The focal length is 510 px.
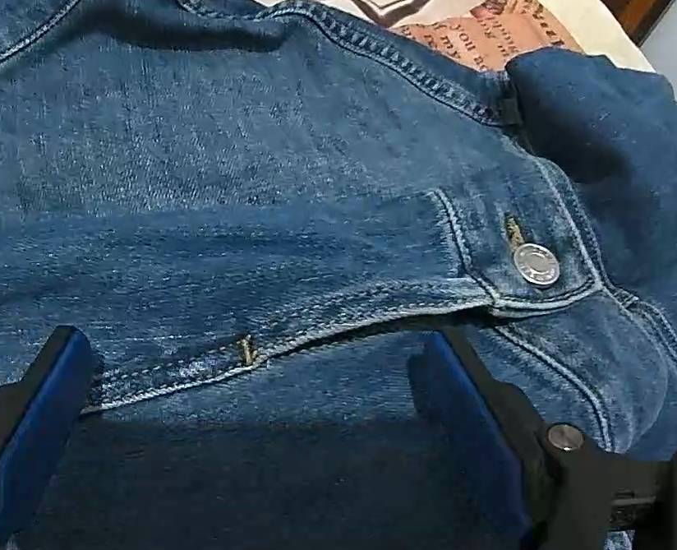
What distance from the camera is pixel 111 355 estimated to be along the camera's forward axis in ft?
0.403

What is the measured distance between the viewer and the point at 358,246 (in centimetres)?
14.5

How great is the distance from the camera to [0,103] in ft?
0.468

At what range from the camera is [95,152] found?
15.2cm

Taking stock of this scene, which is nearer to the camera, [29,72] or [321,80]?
[29,72]

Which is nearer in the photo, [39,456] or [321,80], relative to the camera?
[39,456]

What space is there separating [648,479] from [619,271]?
138mm

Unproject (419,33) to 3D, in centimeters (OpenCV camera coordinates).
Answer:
(4.6, -12.3, 23.9)

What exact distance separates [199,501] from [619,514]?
96 millimetres

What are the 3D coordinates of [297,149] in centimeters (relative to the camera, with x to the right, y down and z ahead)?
(-1.4, -4.5, 17.7)

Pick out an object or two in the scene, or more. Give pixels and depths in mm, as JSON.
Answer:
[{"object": "blue denim jacket", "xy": [175, 182], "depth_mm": 158}]

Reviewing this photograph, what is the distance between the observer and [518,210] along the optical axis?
166 millimetres

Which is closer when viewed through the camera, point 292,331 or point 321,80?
point 292,331

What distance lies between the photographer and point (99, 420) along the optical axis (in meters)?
0.118

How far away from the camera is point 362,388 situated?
0.448ft

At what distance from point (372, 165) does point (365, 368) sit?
81 millimetres

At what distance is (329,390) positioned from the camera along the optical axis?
0.134m
